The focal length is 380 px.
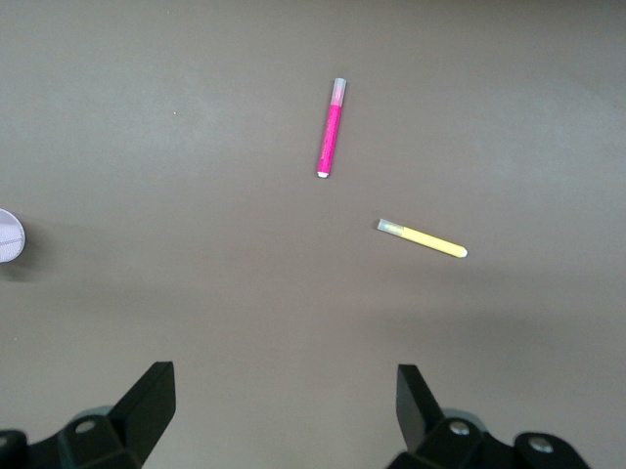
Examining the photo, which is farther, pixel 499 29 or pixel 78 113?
pixel 78 113

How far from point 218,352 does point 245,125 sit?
1.123ft

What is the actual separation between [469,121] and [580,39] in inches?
6.96

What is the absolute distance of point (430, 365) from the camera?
0.57 meters

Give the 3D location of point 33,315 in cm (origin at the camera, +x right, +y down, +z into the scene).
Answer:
(-43.8, 12.3, 58.2)

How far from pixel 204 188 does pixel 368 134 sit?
24.4 centimetres

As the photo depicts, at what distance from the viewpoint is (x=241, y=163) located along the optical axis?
0.54 metres

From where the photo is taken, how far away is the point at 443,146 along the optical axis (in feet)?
1.73

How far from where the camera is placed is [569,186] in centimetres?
53.0

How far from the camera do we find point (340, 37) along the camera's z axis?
50.9cm

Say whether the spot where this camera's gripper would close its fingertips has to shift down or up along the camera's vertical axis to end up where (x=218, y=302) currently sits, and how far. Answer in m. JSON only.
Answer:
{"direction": "down", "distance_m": 0.040}

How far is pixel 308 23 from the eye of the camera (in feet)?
1.66

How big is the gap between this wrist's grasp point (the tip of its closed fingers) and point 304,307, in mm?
406

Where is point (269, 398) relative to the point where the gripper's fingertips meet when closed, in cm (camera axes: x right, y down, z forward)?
(-6.1, 19.5, 42.8)

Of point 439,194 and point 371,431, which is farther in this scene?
point 371,431

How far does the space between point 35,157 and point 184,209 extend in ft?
0.75

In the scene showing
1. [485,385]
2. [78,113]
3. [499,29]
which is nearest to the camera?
[499,29]

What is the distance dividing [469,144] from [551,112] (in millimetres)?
117

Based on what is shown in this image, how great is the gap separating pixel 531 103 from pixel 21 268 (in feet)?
2.57

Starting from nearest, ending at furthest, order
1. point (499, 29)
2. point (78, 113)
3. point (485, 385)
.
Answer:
point (499, 29)
point (78, 113)
point (485, 385)

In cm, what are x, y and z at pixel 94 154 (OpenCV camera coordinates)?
(-31.9, -11.7, 54.2)

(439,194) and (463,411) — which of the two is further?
(463,411)

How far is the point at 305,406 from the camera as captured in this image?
59.2 cm

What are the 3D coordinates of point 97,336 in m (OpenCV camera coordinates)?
(-0.339, 0.157, 0.584)

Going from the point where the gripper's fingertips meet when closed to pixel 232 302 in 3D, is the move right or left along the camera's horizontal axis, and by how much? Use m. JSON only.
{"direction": "left", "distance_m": 0.114}

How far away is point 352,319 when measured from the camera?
568 mm

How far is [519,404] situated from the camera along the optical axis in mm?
581
